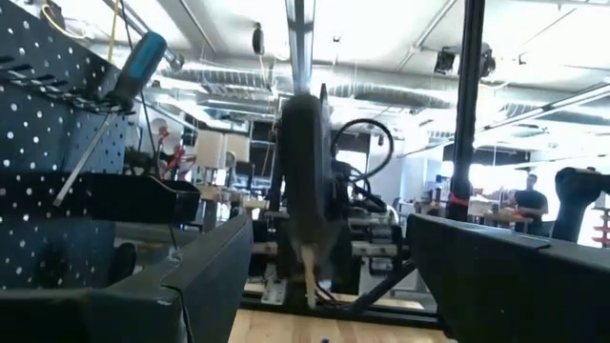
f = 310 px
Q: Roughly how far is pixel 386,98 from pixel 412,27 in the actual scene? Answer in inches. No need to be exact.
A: 46 inches.
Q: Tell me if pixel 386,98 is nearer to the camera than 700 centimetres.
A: Yes.
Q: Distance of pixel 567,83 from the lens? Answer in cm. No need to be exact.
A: 404 centimetres.
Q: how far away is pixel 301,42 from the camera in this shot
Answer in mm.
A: 2841 millimetres.
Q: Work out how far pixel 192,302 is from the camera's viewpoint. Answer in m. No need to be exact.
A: 0.06 metres.
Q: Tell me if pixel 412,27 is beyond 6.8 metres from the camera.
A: No.
